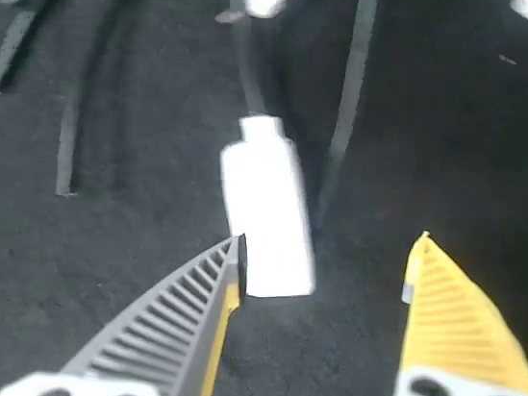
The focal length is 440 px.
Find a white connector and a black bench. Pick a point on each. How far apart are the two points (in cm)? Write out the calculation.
White connector: pixel (267, 227), depth ~ 13.3 cm
Black bench: pixel (468, 149), depth ~ 15.2 cm
Difference across the image ~ 7.4 cm
Depth difference = 15.2 - 13.3 = 1.9 cm
Total distance = sqrt(difference across the image**2 + depth difference**2) = sqrt(7.4**2 + 1.9**2) = 7.6 cm
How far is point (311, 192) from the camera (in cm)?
16.0
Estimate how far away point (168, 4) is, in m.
0.15
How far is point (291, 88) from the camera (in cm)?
15.3
